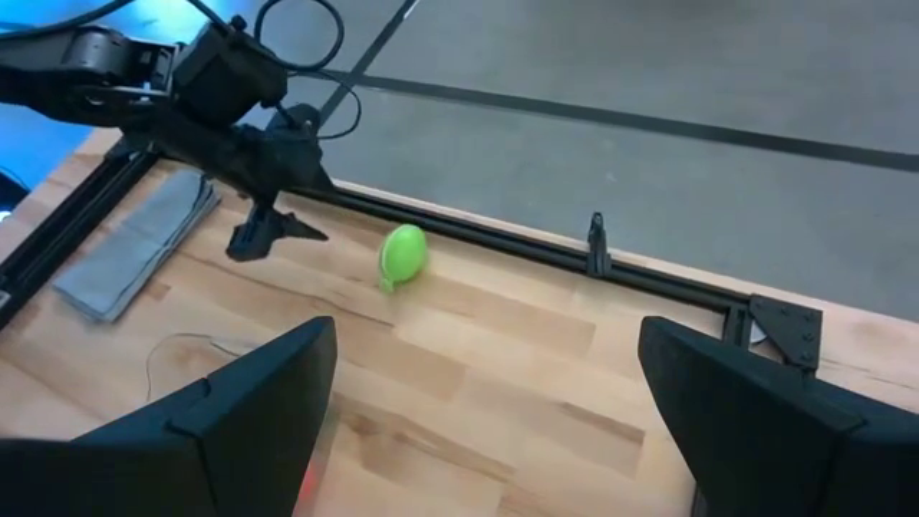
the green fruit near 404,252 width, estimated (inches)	2
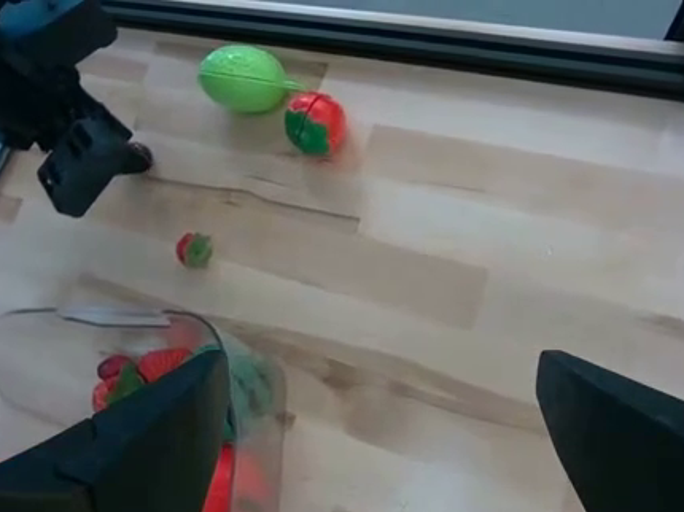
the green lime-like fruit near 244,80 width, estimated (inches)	3
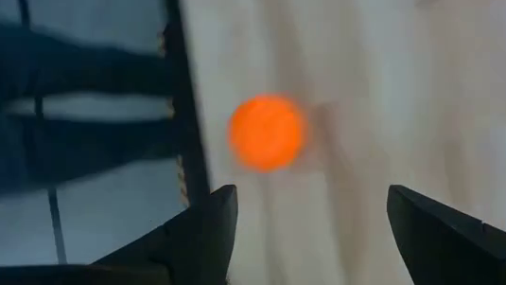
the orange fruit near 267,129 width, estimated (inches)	2
